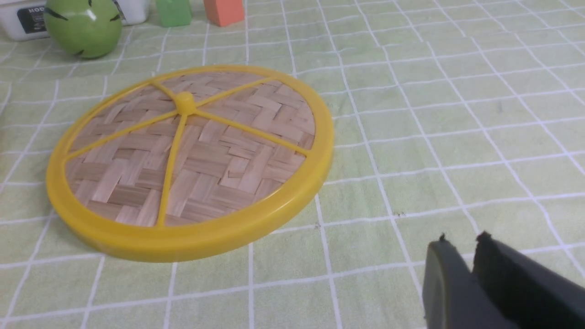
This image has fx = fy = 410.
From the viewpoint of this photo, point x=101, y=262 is 0.272 meters away.
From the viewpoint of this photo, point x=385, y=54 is 0.442 meters away.
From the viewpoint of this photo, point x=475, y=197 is 0.292 meters away.
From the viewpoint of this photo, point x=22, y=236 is 0.293 meters away.
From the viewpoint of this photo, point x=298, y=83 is 0.381 meters away.
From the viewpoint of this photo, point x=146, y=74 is 0.447 meters away.
